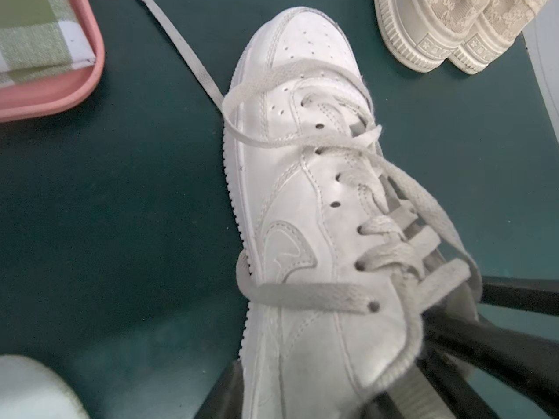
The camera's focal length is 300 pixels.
Which way, left or right, should you tell someone standing in front of the camera and facing it to turn so the pink tray at (17, 104) is straight ahead? Return JSON. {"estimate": "right"}
Of the left or right border of the picture, which does the pink tray at (17, 104) sit away from? Return JSON. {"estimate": "right"}
